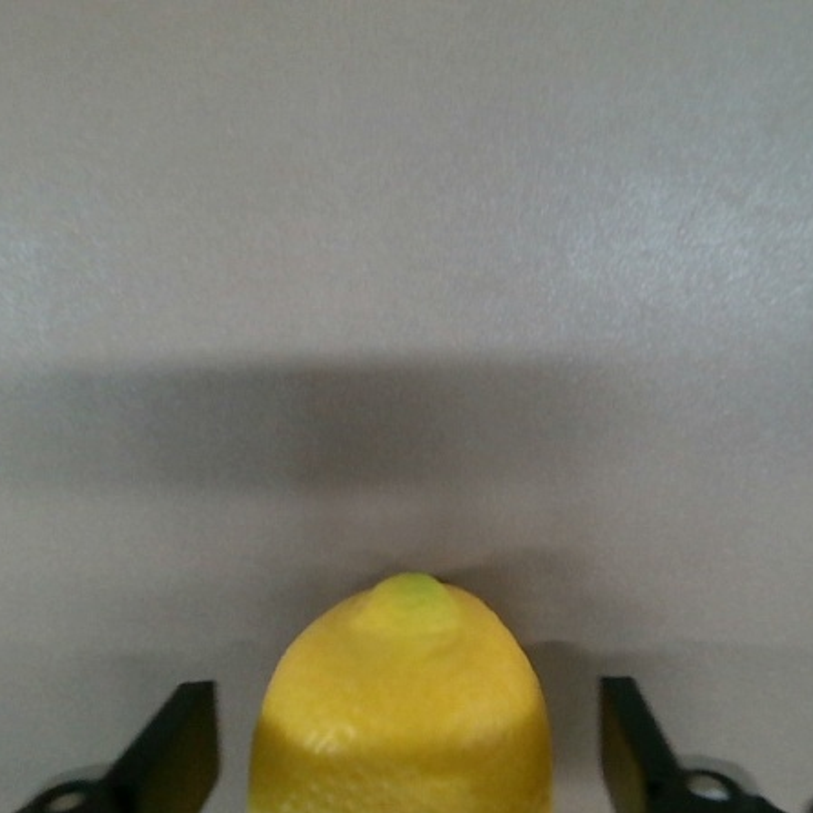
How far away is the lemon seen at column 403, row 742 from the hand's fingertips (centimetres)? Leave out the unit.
4.0
